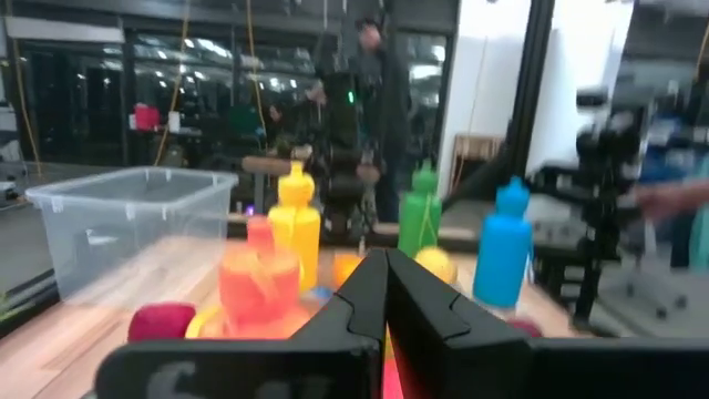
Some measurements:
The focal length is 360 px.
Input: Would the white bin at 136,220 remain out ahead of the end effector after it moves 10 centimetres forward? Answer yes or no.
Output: Yes.
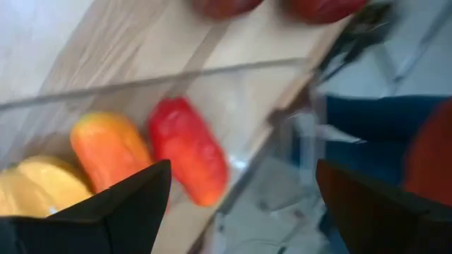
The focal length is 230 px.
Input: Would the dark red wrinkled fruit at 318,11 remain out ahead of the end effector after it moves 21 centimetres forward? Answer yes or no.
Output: No.
